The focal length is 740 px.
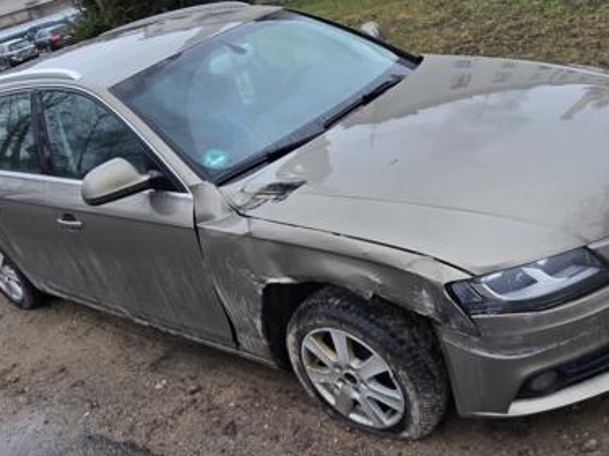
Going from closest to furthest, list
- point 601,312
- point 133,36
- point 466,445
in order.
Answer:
point 601,312 < point 466,445 < point 133,36

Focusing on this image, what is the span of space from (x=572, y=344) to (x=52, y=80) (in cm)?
289

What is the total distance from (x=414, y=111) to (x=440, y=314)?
1.13 m

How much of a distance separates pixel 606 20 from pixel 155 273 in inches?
248

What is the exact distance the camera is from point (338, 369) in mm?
2975

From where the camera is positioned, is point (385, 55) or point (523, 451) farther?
point (385, 55)

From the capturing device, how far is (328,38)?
4.15 m

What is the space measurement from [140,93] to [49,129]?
0.74 meters

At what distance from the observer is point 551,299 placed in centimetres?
240

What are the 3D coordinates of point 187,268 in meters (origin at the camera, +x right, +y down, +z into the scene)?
(-0.53, 0.18, 3.35)

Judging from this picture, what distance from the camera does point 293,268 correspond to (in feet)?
9.30

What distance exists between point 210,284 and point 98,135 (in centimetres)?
96

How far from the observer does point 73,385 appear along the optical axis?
14.1 feet

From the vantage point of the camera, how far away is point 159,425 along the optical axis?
3642 mm

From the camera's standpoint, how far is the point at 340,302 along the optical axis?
2.80 m

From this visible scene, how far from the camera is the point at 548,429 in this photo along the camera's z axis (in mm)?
2850

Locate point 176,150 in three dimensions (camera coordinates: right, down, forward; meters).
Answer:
(-0.56, -0.34, 3.26)

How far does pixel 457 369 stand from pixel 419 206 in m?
0.59

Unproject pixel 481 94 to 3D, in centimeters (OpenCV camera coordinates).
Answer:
(78, -59, 329)

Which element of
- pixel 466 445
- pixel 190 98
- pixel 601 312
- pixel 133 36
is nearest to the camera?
pixel 601 312

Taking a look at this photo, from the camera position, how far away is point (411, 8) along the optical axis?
12.8 meters

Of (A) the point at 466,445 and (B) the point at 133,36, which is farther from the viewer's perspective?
(B) the point at 133,36
